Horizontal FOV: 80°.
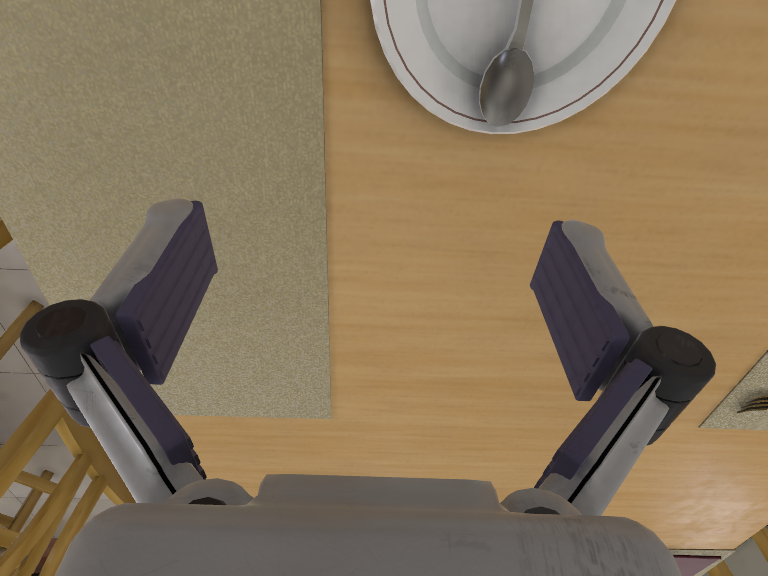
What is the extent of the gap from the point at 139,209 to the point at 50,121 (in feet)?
0.211

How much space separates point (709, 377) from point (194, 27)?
25.6 centimetres

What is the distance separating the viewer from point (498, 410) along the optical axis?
44.3 cm

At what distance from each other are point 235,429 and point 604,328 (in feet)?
1.407

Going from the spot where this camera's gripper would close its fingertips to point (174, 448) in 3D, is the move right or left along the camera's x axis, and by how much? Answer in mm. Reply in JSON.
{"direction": "left", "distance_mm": 32}

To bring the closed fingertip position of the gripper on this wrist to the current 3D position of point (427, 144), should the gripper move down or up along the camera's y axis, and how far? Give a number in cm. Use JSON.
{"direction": "up", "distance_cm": 7.1}

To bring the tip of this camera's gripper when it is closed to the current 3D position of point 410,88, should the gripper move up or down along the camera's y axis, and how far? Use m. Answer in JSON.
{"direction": "up", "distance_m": 0.088}

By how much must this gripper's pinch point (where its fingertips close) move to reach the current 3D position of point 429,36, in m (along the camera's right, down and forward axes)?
(0.024, -0.110, 0.089)

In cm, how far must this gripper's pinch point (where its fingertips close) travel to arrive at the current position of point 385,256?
18.8

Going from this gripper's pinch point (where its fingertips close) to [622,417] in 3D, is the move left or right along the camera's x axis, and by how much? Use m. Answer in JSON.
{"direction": "right", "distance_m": 0.044}

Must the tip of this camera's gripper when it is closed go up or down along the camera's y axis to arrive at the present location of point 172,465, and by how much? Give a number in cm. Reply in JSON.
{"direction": "down", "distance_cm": 4.2}

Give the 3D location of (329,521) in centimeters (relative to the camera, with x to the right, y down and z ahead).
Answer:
(-0.6, 2.7, 5.4)

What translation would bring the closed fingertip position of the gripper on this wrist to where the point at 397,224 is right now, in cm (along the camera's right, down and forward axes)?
(1.1, -2.9, 17.1)

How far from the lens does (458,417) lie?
1.475 ft

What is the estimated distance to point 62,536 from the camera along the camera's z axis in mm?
820

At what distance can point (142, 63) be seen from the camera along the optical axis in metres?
0.240

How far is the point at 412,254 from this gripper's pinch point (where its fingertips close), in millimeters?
189

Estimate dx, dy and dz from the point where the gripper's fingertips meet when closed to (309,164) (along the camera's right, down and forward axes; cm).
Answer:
(-4.3, -6.1, 14.1)

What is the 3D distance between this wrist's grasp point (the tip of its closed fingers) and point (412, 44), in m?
0.138

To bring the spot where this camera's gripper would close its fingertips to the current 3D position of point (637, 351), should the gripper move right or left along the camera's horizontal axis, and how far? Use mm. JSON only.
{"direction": "right", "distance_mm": 54}
